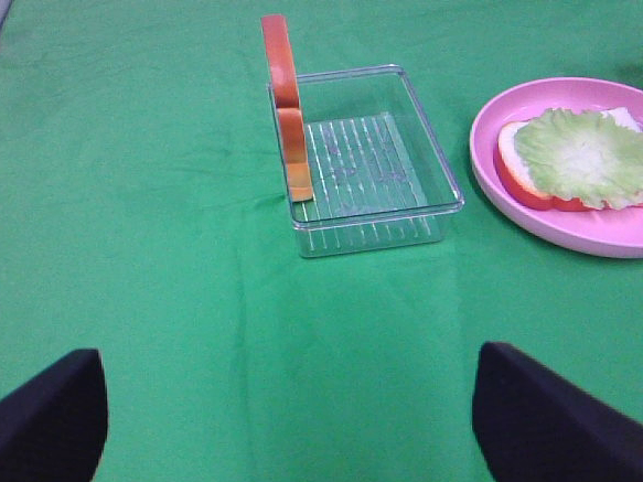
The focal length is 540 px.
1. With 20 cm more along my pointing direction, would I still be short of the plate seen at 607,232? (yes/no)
yes
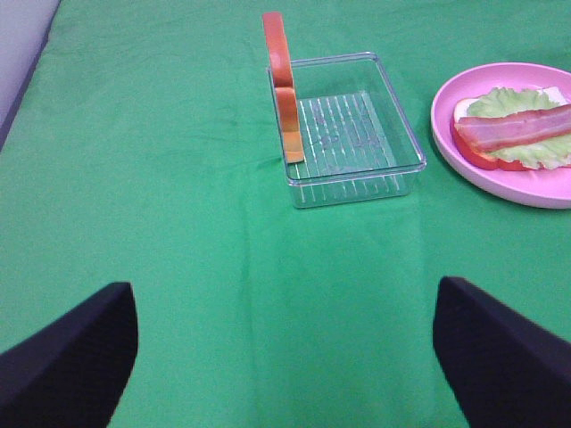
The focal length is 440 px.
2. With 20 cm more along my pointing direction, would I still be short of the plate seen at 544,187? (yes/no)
yes
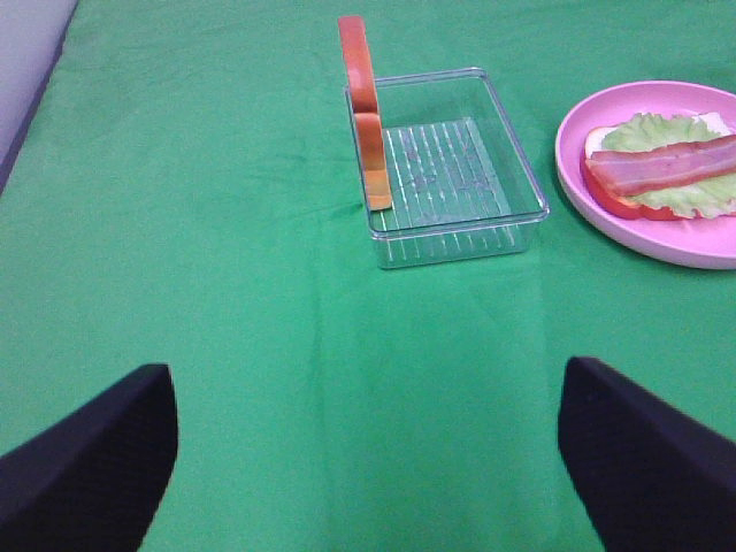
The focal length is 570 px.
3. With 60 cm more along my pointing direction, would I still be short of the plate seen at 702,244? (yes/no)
no
